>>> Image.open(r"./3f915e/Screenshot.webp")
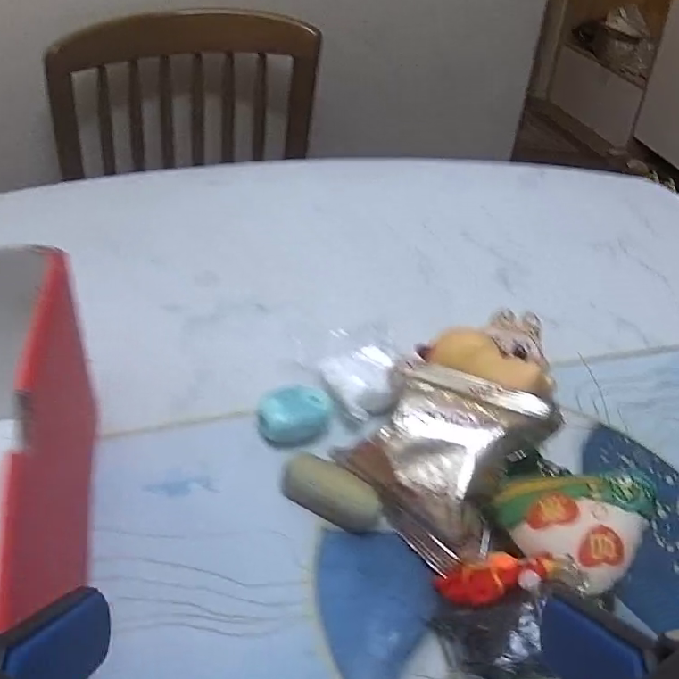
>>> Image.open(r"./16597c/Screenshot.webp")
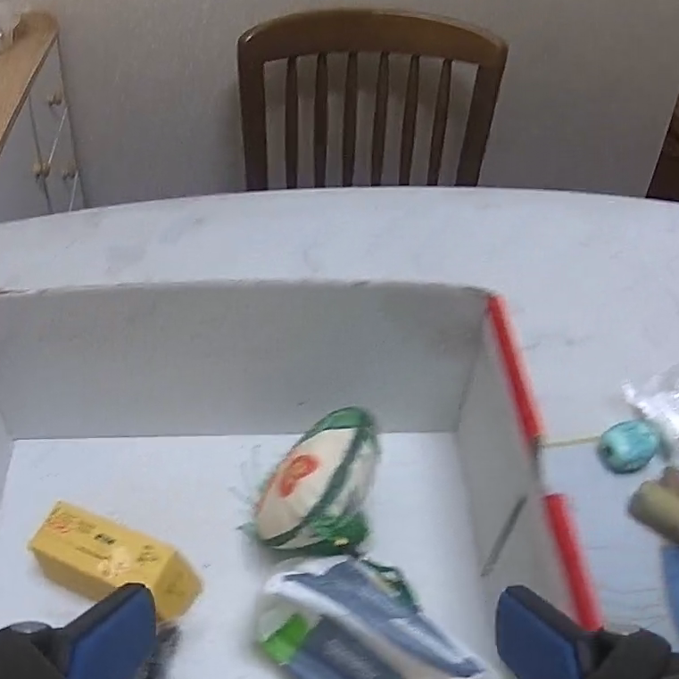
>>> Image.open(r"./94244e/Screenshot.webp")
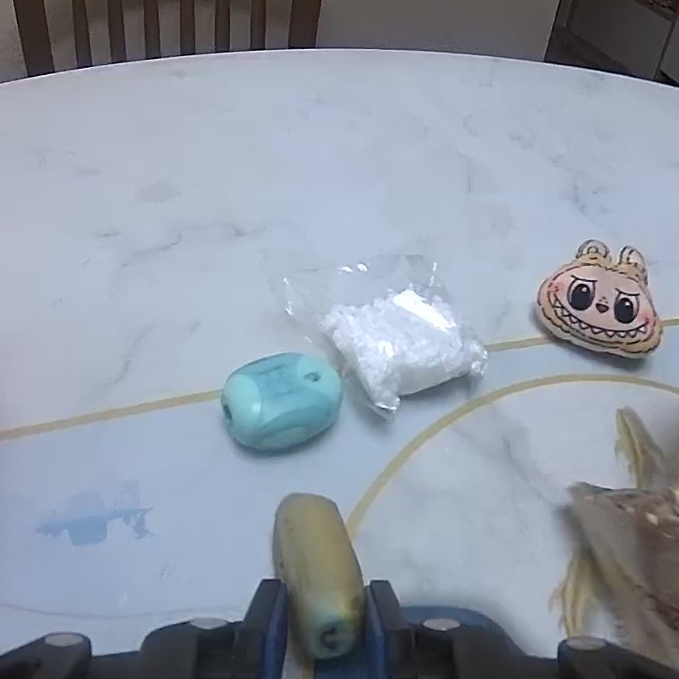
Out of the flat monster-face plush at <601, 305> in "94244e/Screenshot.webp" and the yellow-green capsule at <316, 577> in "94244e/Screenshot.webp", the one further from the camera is the flat monster-face plush.
